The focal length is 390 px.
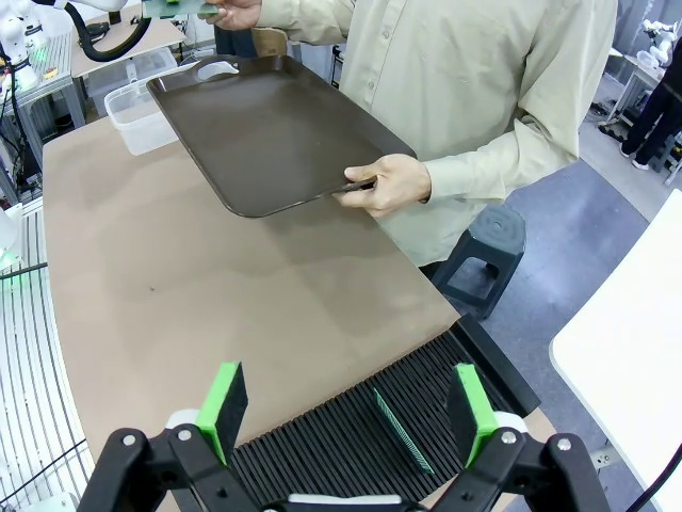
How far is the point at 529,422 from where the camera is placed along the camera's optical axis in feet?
1.533

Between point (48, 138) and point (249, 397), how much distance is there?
93.34 inches

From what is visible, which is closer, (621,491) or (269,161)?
(269,161)

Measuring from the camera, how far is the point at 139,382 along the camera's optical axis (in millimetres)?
477

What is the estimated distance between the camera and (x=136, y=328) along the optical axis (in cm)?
52.5

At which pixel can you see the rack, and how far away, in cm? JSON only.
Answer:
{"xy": [319, 443], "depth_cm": 44.7}

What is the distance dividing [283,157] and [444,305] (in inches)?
13.54

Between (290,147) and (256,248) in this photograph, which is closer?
(290,147)

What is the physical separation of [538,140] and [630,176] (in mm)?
3174

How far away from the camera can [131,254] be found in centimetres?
60.4

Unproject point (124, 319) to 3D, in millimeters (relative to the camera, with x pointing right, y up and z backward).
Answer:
(-342, -83, -531)

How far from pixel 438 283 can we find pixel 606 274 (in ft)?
3.952

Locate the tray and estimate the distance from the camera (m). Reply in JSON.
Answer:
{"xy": [266, 129], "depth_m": 0.559}

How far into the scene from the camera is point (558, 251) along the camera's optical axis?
6.364 feet

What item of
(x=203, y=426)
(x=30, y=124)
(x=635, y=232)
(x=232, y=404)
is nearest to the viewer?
(x=203, y=426)

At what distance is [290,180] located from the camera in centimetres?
48.7

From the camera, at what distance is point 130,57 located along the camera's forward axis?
141.3cm

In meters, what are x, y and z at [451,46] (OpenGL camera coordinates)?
(0.155, 0.310, -0.460)

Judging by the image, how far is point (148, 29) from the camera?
164.2cm
